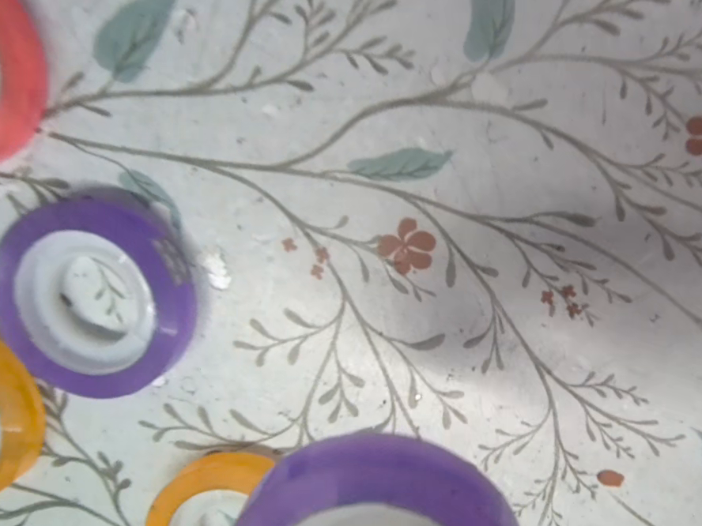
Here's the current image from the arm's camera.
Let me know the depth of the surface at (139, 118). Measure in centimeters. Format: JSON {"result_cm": 16.8}
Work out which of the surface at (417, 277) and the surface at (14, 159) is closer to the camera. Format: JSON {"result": "surface at (417, 277)"}
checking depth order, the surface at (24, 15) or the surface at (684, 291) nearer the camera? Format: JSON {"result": "surface at (684, 291)"}
